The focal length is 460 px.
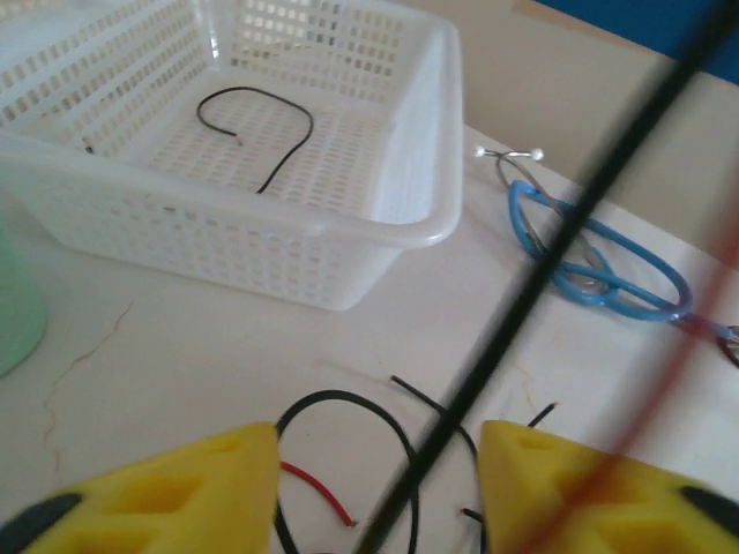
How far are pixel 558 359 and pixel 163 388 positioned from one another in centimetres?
24.7

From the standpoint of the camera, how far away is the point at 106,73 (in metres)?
0.321

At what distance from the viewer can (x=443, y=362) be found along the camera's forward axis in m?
0.286

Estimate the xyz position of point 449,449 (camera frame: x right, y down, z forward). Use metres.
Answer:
(0.043, 0.094, 0.247)

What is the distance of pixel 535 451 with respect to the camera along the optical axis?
0.076 m

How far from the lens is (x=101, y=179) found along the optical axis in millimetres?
188

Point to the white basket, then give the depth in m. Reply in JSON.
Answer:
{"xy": [427, 231], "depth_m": 0.204}

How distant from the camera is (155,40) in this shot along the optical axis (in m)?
0.373

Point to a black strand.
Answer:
(308, 114)

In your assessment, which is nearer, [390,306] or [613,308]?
[390,306]

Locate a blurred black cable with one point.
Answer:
[543,266]

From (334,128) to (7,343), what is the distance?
31.8 centimetres

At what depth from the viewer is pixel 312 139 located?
41.9 cm

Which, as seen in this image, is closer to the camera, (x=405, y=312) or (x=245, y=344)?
(x=245, y=344)

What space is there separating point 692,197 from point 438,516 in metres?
0.453

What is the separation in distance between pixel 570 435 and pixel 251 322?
203mm

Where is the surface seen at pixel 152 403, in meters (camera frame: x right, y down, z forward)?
(-0.111, 0.065, 0.230)

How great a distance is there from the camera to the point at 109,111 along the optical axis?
32.6 cm

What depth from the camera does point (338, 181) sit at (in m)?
0.383

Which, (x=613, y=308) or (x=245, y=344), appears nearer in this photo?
(x=245, y=344)
